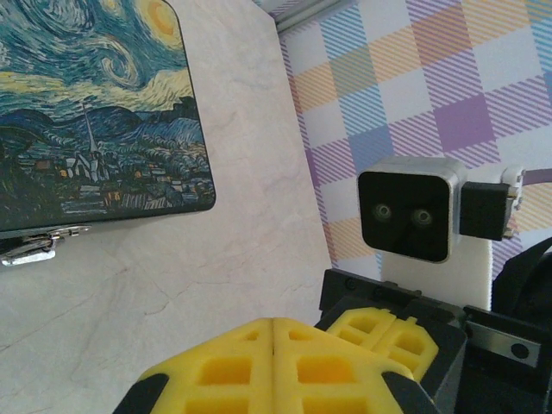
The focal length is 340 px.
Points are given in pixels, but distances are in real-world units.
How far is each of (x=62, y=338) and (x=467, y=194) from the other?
26.5 centimetres

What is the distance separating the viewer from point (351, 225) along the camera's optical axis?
0.759m

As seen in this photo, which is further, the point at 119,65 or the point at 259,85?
the point at 259,85

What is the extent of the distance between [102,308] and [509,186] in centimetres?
27.8

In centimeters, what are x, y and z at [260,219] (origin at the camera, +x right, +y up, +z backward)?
(-1.5, -1.7, -50.2)

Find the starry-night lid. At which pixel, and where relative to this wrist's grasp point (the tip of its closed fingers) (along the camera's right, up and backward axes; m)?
(96, 112), offset (-0.104, 0.092, -0.106)

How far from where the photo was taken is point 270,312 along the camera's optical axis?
1.543ft

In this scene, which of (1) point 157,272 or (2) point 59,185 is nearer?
(2) point 59,185

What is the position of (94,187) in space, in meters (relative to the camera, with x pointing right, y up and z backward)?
(-0.099, 0.011, -0.188)

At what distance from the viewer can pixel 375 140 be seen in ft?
2.365

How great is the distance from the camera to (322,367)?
0.071 metres

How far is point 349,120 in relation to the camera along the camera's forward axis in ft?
2.439

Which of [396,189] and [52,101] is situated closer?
[396,189]

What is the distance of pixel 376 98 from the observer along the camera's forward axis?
713mm

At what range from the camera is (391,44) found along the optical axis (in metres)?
0.691

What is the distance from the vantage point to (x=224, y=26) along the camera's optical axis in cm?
52.8

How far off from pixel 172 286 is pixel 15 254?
0.514ft

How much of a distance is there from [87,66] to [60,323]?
6.85 inches

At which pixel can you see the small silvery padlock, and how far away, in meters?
(36,246), 0.190 meters
